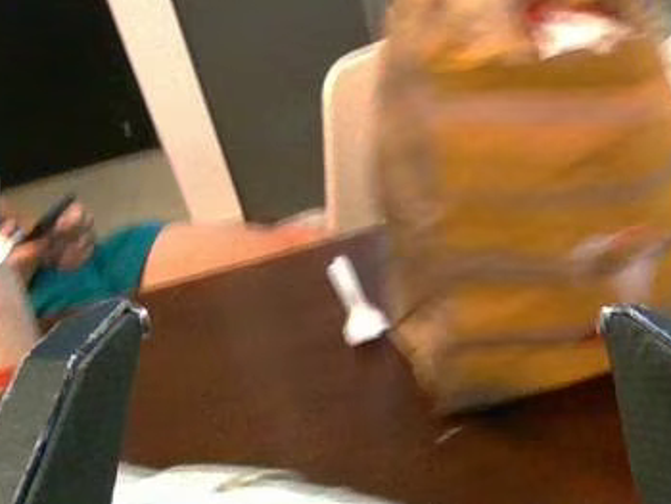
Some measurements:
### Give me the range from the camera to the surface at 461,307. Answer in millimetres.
From where the picture was taken, the surface at 461,307 is about 425 millimetres away.

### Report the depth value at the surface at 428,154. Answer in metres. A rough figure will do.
The estimated depth of the surface at 428,154 from the camera is 0.39 metres.

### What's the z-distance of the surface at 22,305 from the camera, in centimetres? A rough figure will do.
The surface at 22,305 appears at a camera distance of 61 centimetres.

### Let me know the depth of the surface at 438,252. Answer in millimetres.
Along the camera's viewing axis, the surface at 438,252 is 414 millimetres out.

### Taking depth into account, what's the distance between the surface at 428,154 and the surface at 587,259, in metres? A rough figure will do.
A string stretched from the surface at 428,154 to the surface at 587,259 would measure 0.10 metres.

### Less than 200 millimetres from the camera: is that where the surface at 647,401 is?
Yes

